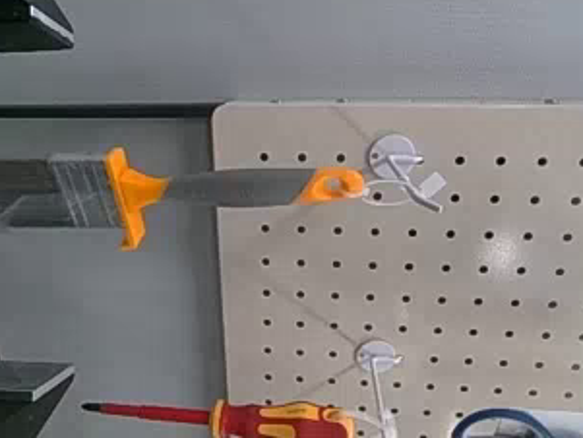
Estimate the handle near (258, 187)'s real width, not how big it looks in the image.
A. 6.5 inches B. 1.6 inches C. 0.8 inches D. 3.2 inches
C.
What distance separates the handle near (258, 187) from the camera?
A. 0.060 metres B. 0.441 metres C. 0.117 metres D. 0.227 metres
D.
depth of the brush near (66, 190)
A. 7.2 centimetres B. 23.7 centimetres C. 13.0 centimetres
B.
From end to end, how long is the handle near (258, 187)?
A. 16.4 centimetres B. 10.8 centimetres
B.
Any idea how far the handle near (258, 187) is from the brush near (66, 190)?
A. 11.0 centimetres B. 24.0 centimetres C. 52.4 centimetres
A.
